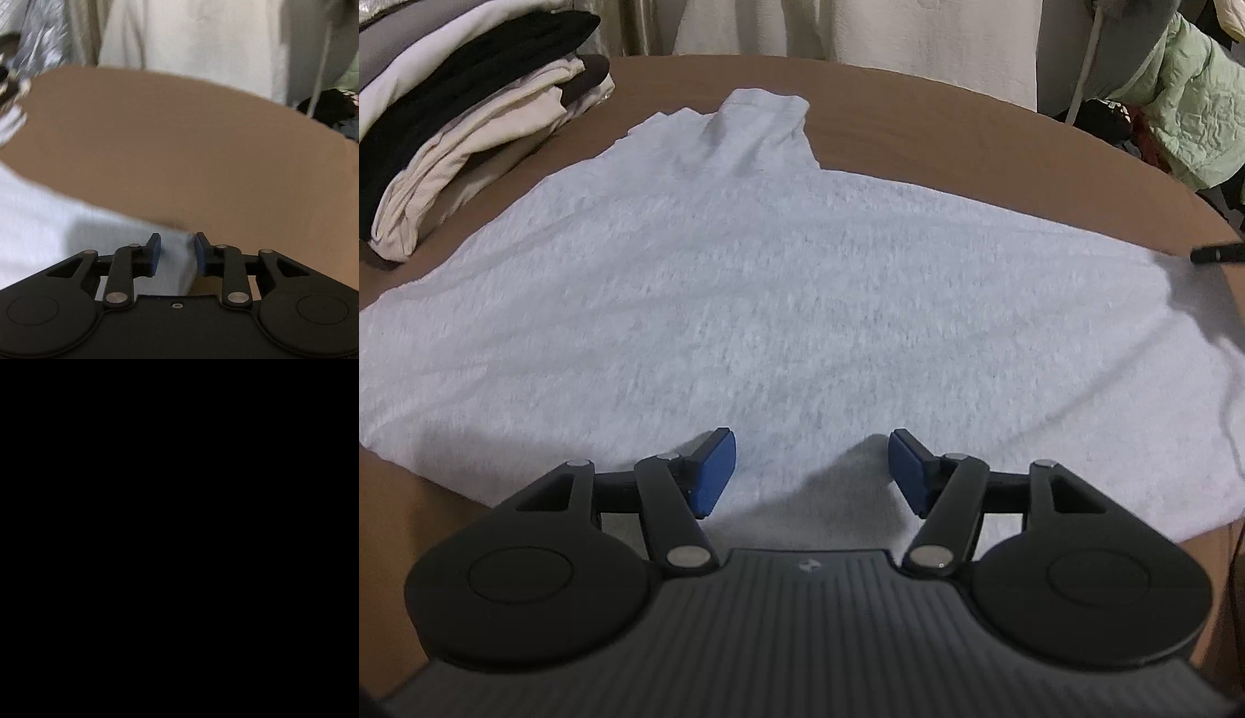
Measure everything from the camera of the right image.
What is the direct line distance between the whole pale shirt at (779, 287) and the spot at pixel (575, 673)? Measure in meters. 0.186 m.
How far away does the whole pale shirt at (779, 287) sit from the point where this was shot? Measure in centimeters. 20.4 cm.
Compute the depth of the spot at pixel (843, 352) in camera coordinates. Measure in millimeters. 187 mm.
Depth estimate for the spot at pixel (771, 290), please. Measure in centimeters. 20.3 cm.
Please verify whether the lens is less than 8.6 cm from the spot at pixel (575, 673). Yes.
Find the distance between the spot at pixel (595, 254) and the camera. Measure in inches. 8.7 in.
